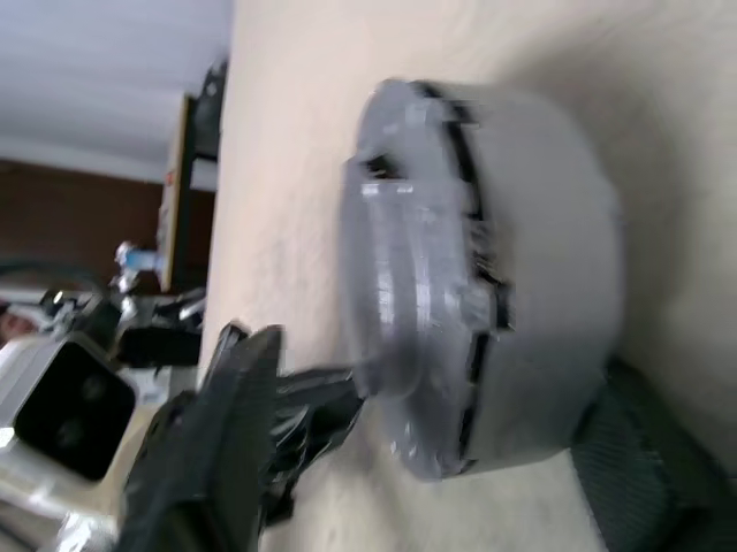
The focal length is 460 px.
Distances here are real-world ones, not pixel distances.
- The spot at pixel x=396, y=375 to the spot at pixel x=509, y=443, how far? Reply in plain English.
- ~0.026m
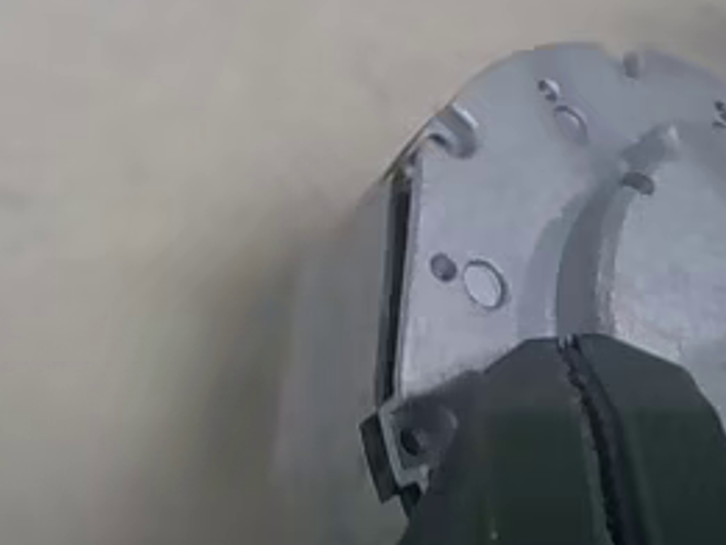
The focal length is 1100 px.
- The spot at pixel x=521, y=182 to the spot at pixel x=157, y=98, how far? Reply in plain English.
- ~0.079m
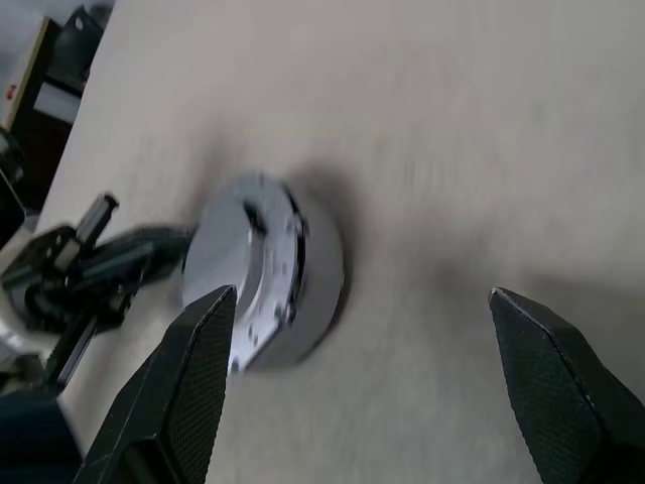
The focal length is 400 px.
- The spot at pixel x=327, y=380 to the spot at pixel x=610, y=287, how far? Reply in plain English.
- ~0.101m
